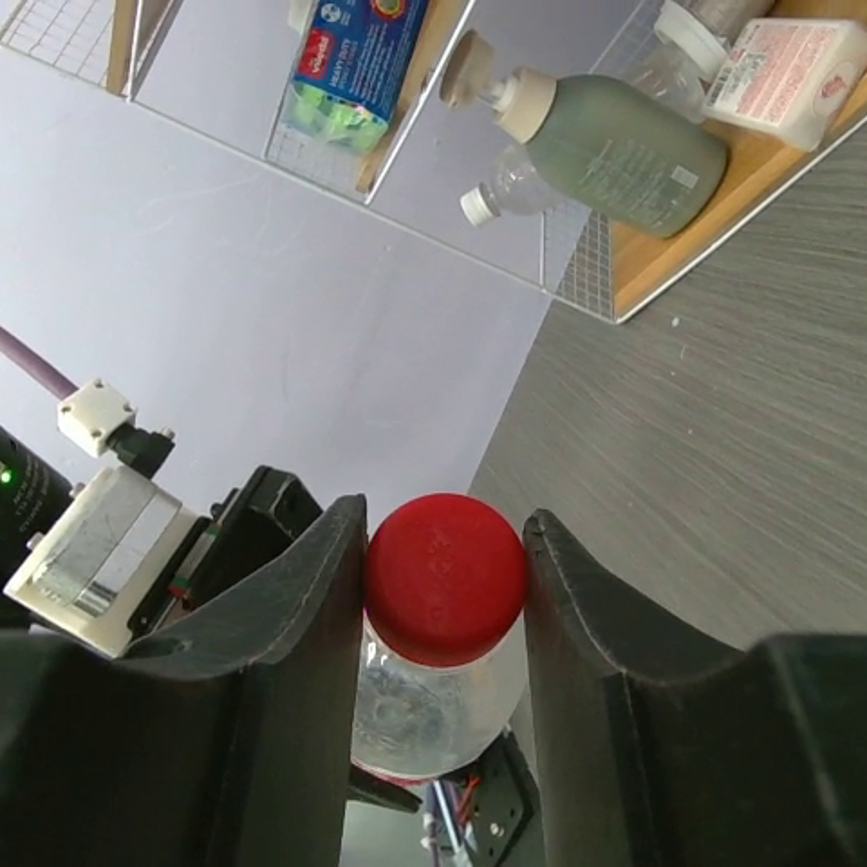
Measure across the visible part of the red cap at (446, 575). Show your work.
Actual size ≈ 3.1 cm
Opposite edges: (446, 494), (446, 665)
Size in pixels = 665 - 494 = 171 px
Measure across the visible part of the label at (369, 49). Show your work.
Actual size ≈ 6.2 cm
Opposite edges: (310, 31), (408, 62)
Size in pixels = sqrt((408 - 310)^2 + (62 - 31)^2) = 103 px
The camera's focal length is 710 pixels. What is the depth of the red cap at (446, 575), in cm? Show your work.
Distance from the camera = focal length * actual size / size in pixels = 710 * 3.1 / 171 = 12.9 cm
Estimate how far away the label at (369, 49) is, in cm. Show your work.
Distance from the camera = focal length * actual size / size in pixels = 710 * 6.2 / 103 = 42.7 cm
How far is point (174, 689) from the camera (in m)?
0.046
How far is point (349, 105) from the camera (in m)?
0.436
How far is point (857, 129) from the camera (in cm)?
42.5
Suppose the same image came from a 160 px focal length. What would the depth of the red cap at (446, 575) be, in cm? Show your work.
Distance from the camera = focal length * actual size / size in pixels = 160 * 3.1 / 171 = 2.9 cm
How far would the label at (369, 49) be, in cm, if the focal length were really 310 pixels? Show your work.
Distance from the camera = focal length * actual size / size in pixels = 310 * 6.2 / 103 = 18.7 cm
